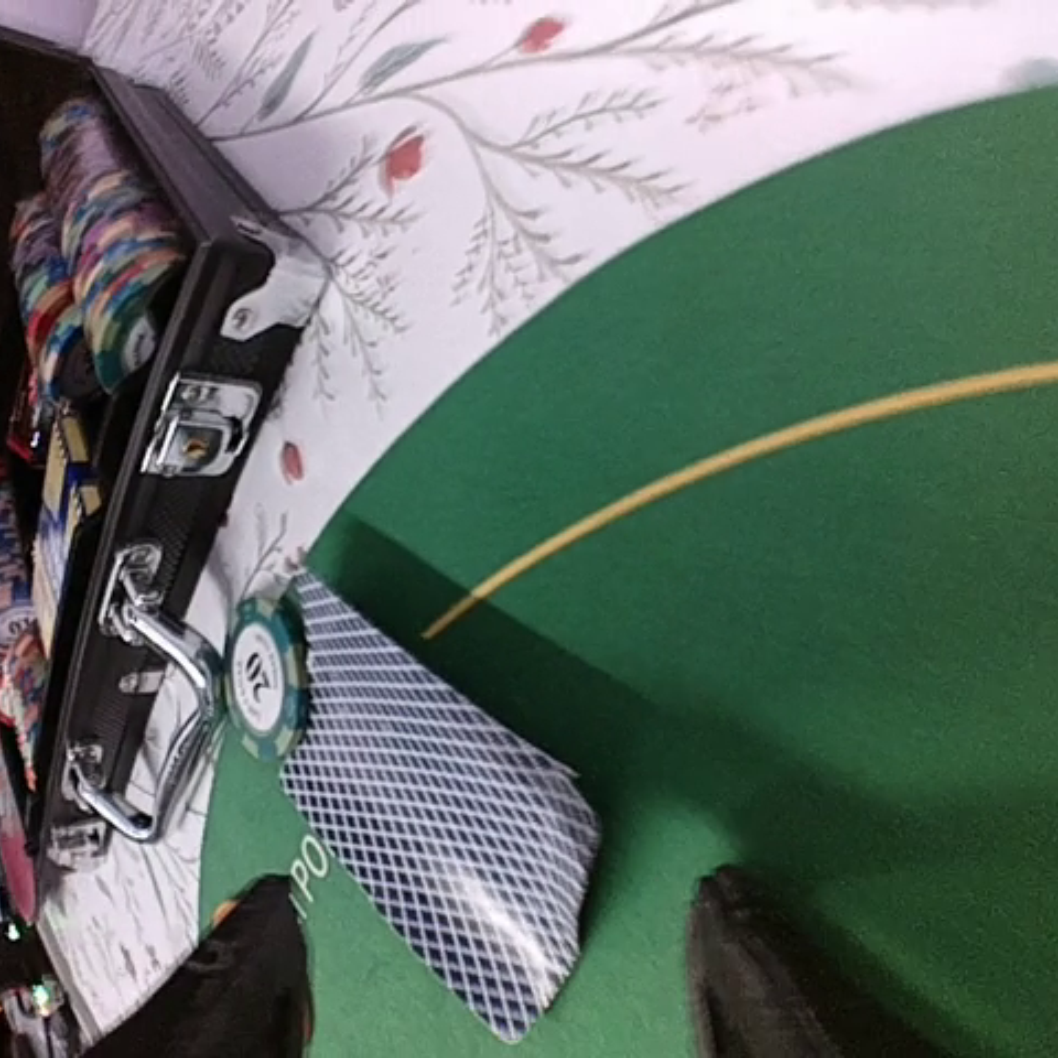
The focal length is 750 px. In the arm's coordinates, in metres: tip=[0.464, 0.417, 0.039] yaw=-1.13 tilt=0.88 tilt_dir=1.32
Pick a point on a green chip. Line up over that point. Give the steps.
Green chip: at (265, 662)
Spot straight below the gripper: (566, 875)
Offset right in the picture ~ -0.090 m
Offset up in the picture ~ 0.027 m
Picture right, in the arm's axes = (cos(yaw), sin(yaw)) = (cos(-1.13), sin(-1.13)) = (0.427, -0.904)
Picture up, in the arm's axes = (-sin(yaw), cos(yaw)) = (0.904, 0.427)
Move = offset right * picture right + offset up * picture up = -0.090 * (0.427, -0.904) + 0.027 * (0.904, 0.427) = (-0.014, 0.093) m
Target = tip + move = (0.464, 0.417) + (-0.014, 0.093) = (0.450, 0.510) m
Length of the move = sqrt((-0.014)**2 + 0.093**2) = 0.094 m
Already lined up (within 0.02 m)? 0.094 >= 0.02, so no
